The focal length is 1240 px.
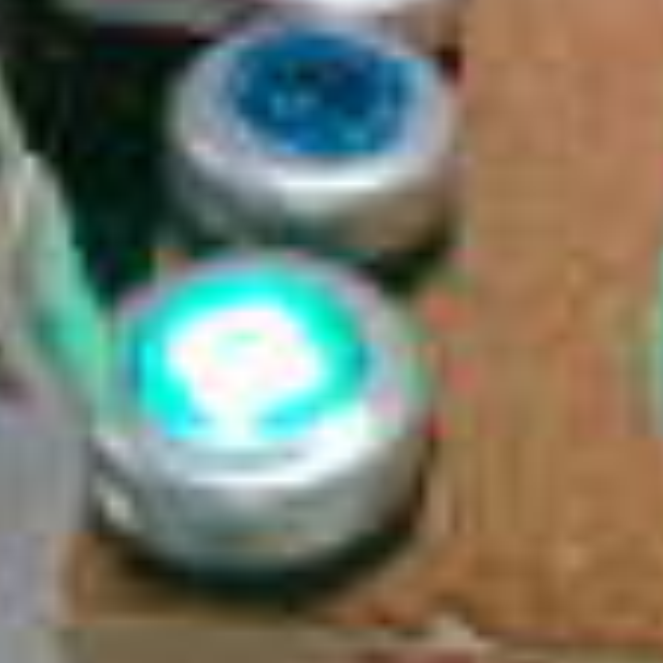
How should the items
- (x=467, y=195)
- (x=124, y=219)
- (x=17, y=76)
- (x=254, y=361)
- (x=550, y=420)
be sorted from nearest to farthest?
(x=254, y=361) < (x=550, y=420) < (x=467, y=195) < (x=17, y=76) < (x=124, y=219)

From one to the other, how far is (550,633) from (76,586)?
9.2 centimetres

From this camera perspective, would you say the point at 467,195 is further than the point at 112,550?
Yes

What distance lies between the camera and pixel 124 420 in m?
0.23

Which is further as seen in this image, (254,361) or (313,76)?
(313,76)

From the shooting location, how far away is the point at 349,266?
27.6 centimetres

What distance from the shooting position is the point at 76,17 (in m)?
1.85

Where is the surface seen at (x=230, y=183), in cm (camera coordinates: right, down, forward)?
(-2.1, -3.2, 26.8)

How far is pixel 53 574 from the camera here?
2.452ft

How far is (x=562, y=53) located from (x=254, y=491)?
7.70 inches

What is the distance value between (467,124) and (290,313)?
12.2 centimetres

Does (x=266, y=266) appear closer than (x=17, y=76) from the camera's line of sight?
Yes

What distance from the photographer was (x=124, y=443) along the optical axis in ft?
0.74

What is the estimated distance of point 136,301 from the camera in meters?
0.24

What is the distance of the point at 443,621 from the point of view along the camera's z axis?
239 millimetres

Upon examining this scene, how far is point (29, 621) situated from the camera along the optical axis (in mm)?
726

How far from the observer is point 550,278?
298mm

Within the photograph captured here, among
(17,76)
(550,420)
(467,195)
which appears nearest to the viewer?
(550,420)

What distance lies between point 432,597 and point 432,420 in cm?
4.4

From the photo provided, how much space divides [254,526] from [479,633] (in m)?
0.05

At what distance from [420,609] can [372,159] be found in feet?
0.32

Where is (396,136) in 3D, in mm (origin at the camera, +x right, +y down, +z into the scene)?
(14, -43, 273)

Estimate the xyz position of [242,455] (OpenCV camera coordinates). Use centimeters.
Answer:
(-1.6, 2.2, 22.0)
